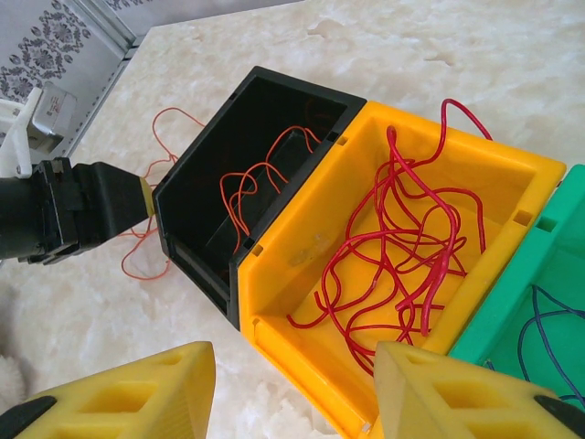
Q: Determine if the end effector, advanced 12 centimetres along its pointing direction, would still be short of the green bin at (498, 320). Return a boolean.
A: false
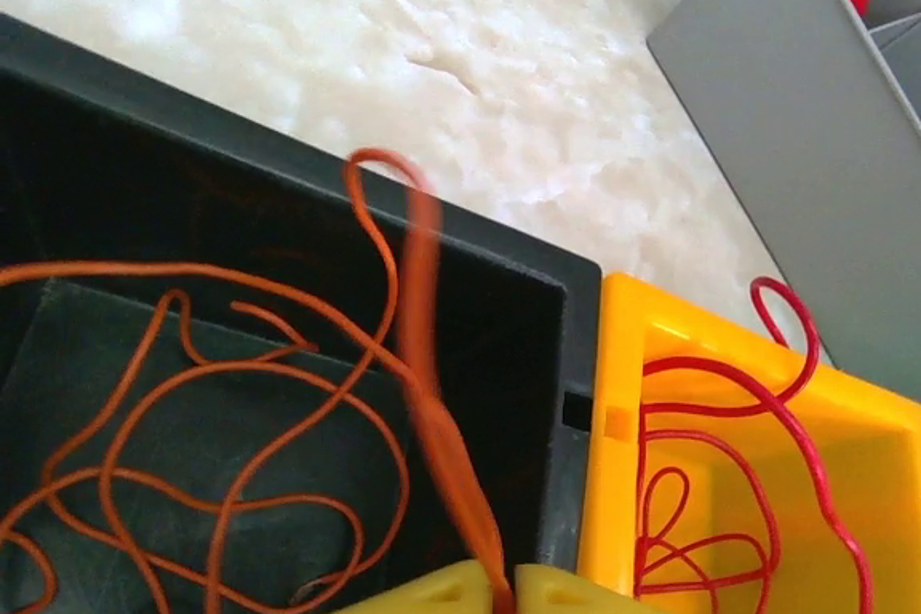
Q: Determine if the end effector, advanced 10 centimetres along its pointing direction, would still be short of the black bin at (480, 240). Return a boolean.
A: false
